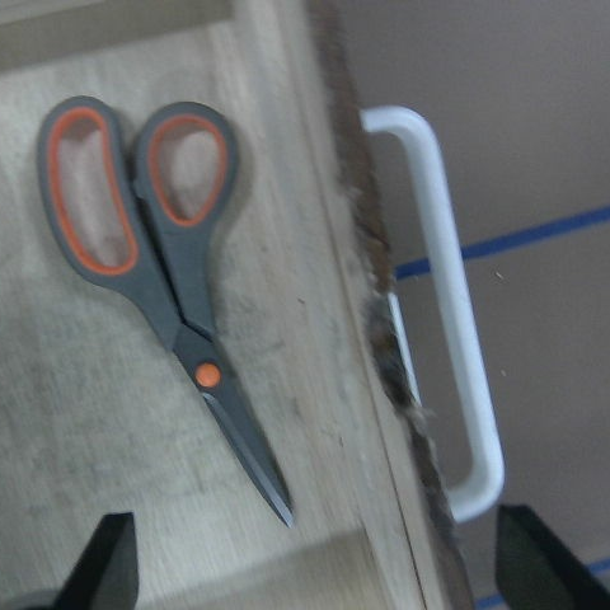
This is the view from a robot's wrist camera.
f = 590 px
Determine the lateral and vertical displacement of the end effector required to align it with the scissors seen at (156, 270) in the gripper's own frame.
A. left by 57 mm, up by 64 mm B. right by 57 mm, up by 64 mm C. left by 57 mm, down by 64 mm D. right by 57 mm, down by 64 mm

A

